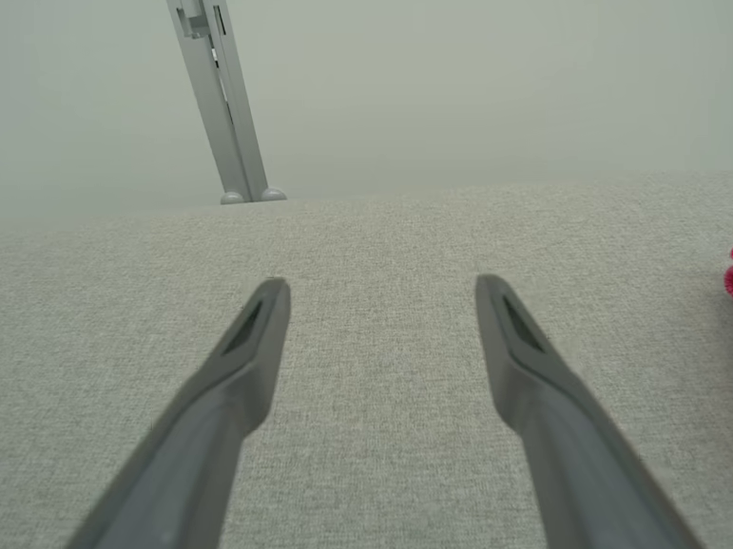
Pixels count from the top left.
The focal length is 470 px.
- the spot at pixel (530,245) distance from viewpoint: 12.4 inches
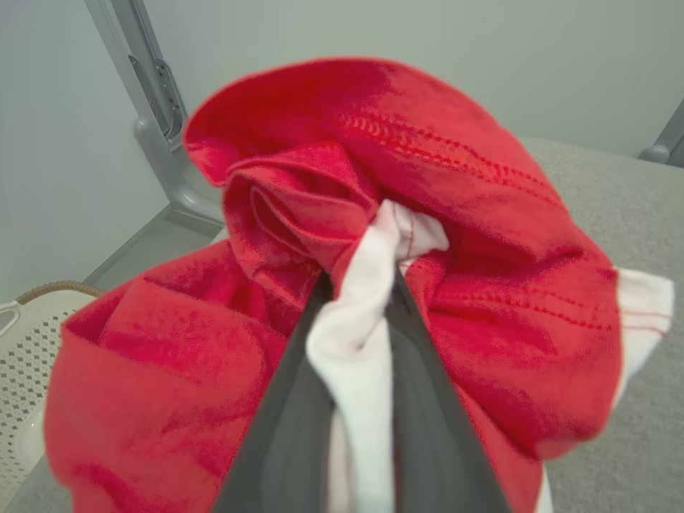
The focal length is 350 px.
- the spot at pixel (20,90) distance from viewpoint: 15.4 inches
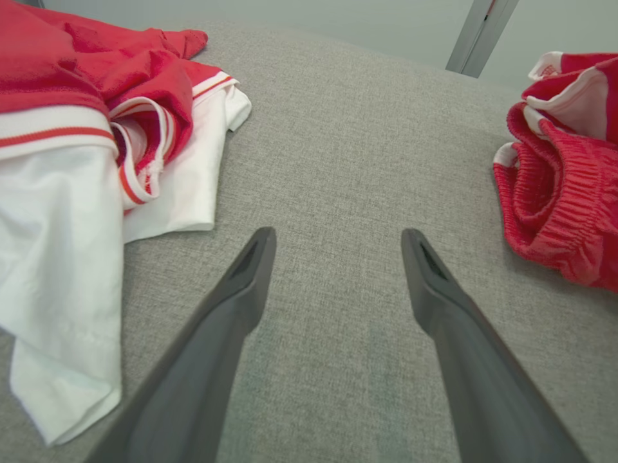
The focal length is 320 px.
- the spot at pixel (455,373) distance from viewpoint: 2.6 inches
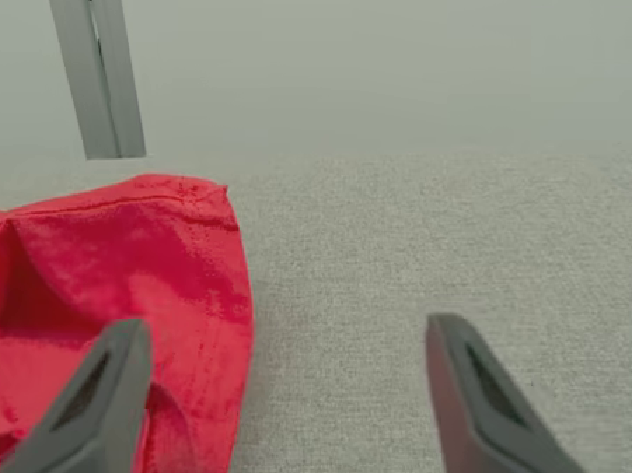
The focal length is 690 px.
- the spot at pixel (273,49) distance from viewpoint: 29.2 inches
